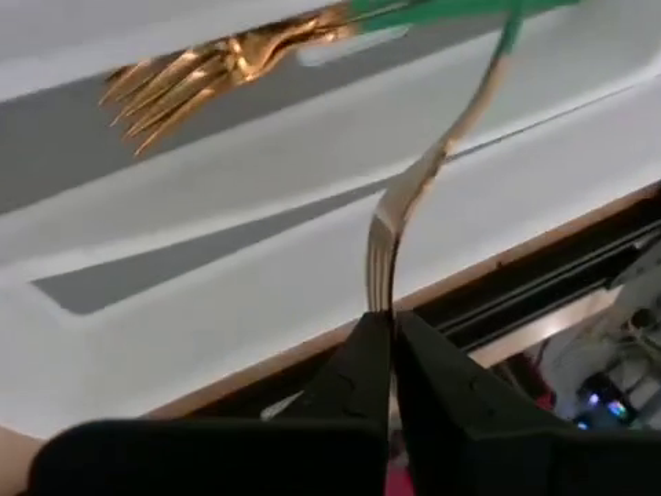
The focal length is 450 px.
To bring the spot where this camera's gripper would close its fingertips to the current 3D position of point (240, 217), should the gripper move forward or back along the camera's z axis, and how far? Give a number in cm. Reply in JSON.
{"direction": "forward", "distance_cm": 4.3}

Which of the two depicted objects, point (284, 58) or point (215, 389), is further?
point (215, 389)

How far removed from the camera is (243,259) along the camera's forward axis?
0.203m

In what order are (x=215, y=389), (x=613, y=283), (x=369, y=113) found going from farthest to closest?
(x=613, y=283)
(x=215, y=389)
(x=369, y=113)

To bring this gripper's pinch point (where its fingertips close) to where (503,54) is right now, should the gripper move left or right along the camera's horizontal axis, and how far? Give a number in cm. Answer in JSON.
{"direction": "right", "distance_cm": 5.2}

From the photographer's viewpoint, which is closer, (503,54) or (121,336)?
(503,54)

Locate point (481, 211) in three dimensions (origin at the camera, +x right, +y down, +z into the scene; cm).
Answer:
(7.1, -1.7, 20.7)

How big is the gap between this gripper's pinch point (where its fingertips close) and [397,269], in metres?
0.090

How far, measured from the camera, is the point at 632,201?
0.314 m

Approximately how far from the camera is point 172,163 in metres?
0.159

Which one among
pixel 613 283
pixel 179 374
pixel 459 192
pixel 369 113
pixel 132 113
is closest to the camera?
pixel 132 113

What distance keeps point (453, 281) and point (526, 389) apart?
2.896 meters

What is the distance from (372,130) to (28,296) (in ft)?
0.468

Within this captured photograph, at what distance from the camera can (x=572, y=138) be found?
214mm

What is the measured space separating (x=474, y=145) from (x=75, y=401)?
18.9 cm

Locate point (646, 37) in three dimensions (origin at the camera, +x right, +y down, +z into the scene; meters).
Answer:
(0.112, -0.075, 0.152)

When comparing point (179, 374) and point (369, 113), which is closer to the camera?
point (369, 113)

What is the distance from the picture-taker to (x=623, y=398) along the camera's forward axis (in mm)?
3749

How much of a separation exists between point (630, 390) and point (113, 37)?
470.2 cm

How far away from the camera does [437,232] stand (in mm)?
205

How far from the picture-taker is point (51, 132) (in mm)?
137

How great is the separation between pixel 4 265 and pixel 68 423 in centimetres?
7.1

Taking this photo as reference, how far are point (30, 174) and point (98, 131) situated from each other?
26mm

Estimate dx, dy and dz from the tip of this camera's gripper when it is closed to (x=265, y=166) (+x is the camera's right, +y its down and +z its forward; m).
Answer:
(-0.038, -0.049, 0.053)

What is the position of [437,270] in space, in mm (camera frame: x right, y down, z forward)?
(47, 10, 194)

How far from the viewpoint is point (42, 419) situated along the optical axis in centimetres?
17.1

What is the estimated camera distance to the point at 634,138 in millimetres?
211
